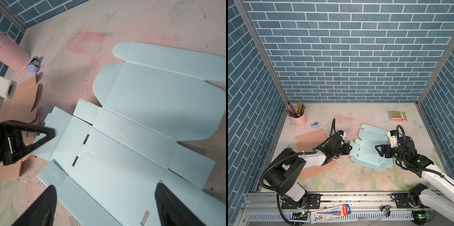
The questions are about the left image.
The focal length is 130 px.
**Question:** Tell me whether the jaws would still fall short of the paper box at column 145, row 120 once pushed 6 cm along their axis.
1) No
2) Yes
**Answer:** 2)

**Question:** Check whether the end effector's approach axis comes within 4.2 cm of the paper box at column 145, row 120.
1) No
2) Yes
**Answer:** 1)

